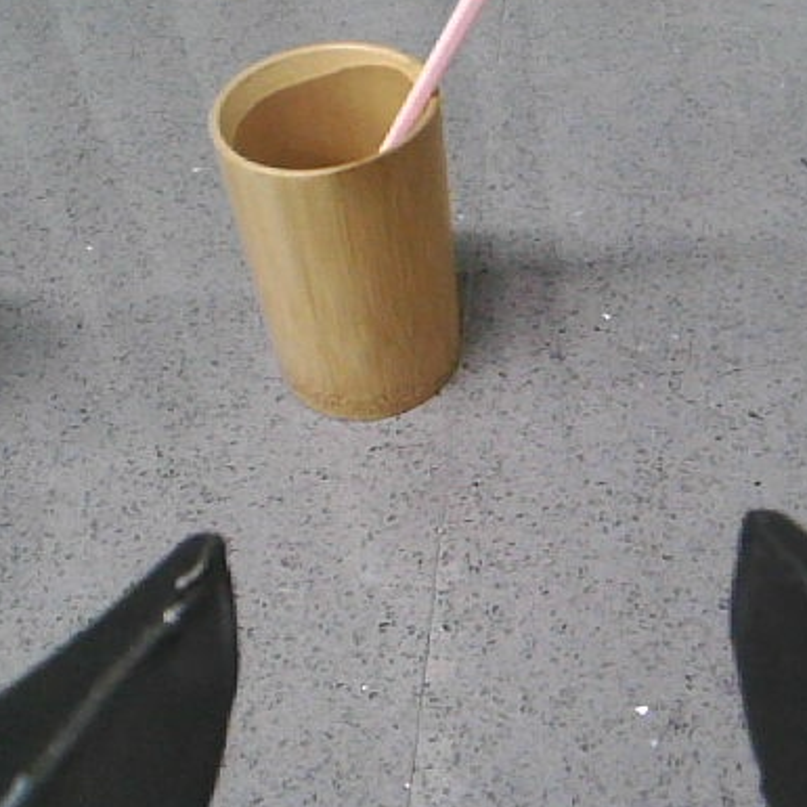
the bamboo holder tip-to-tip length ... 14.8 centimetres
the bamboo holder width across ... 7.4 centimetres
the bamboo holder distance from viewpoint ... 34.5 centimetres
